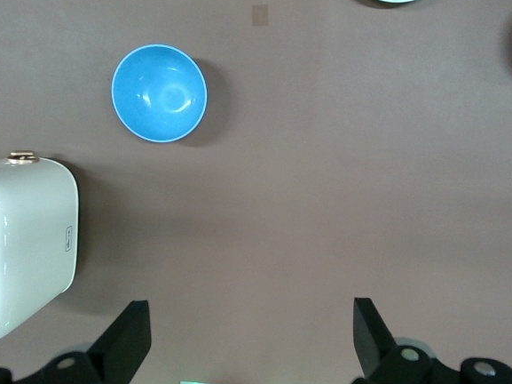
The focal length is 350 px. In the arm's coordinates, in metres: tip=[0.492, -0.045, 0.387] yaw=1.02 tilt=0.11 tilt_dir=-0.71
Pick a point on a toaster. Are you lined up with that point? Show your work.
Toaster: pixel (33, 189)
Where the gripper would land: (272, 165)
Error right in the picture ≈ -0.321 m
Error up in the picture ≈ -0.008 m
Picture right, in the arm's axes = (cos(yaw), sin(yaw)) = (cos(1.02), sin(1.02)) = (0.523, 0.852)
Picture up, in the arm's axes = (-sin(yaw), cos(yaw)) = (-0.852, 0.523)
Move = error right × picture right + error up × picture up = -0.321 × (0.523, 0.852) + (-0.008) × (-0.852, 0.523) = (-0.161, -0.278) m
Goal = tip + move = (0.492, -0.045) + (-0.161, -0.278) = (0.331, -0.323) m
Distance to move = √((-0.161)² + (-0.278)²) = 0.321 m
Lined up (within 0.02 m)? 0.321 ≥ 0.02, so no
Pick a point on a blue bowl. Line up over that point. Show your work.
Blue bowl: pixel (159, 89)
Where the gripper would land: (272, 165)
Error right in the picture ≈ -0.170 m
Error up in the picture ≈ 0.123 m
Picture right, in the arm's axes = (cos(yaw), sin(yaw)) = (cos(1.02), sin(1.02)) = (0.523, 0.852)
Picture up, in the arm's axes = (-sin(yaw), cos(yaw)) = (-0.852, 0.523)
Move = error right × picture right + error up × picture up = -0.170 × (0.523, 0.852) + 0.123 × (-0.852, 0.523) = (-0.194, -0.081) m
Goal = tip + move = (0.492, -0.045) + (-0.194, -0.081) = (0.298, -0.126) m
Distance to move = √((-0.194)² + (-0.081)²) = 0.210 m
Lined up before moving (within 0.02 m)? 0.210 ≥ 0.02, so no
